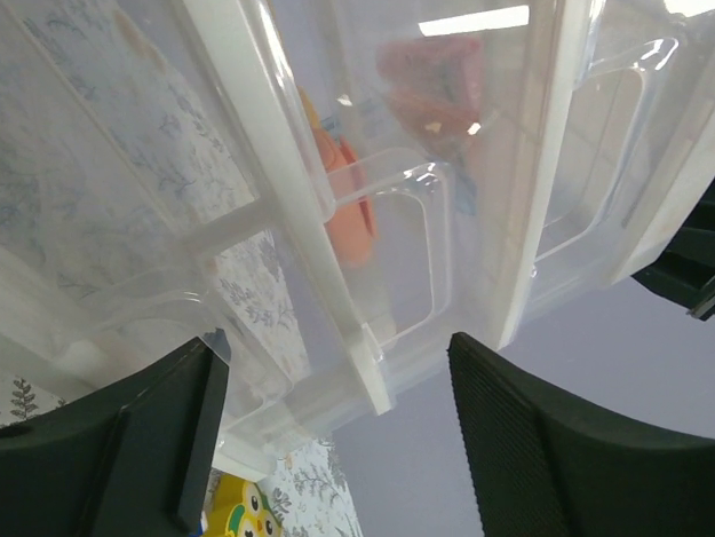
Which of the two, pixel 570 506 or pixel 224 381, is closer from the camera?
pixel 570 506

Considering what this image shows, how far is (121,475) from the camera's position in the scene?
0.249 feet

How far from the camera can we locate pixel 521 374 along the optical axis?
0.105 meters

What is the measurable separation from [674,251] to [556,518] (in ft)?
0.735

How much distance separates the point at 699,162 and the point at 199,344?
0.632 ft

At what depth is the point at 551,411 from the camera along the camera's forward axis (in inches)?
3.29

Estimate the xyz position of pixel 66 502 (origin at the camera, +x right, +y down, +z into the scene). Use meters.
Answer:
(-0.037, 0.030, 0.061)

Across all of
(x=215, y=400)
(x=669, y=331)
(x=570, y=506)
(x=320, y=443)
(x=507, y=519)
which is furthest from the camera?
(x=669, y=331)

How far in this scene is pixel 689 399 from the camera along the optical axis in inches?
21.84

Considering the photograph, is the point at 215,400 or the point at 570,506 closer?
the point at 570,506

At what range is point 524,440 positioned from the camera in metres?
0.086

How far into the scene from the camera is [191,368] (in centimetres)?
11.3

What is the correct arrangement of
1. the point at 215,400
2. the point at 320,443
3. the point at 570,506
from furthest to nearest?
the point at 320,443
the point at 215,400
the point at 570,506

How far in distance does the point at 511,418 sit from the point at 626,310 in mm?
572

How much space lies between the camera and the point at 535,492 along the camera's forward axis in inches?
3.17

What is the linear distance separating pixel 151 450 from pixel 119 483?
0.012m

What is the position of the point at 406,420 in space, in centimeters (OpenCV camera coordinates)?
(5.9, 18.5, 59.9)

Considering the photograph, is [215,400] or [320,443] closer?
[215,400]

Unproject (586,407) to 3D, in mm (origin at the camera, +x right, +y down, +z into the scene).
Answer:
(41, 25, 89)

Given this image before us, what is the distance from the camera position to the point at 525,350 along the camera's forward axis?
0.595m

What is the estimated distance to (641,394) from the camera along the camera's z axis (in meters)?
0.564

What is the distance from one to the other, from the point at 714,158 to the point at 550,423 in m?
0.170

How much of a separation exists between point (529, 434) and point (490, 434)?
2.2cm
